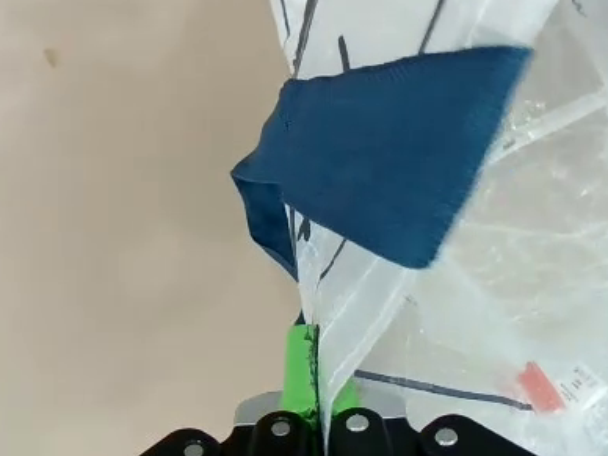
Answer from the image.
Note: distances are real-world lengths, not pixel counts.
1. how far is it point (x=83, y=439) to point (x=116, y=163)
My estimate is 0.234 m.
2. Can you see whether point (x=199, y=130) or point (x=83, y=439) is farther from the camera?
That's point (x=83, y=439).
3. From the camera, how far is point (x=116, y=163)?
The camera is 0.351 m from point (x=116, y=163).
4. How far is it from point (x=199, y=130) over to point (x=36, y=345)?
Straight line: 0.203 m.
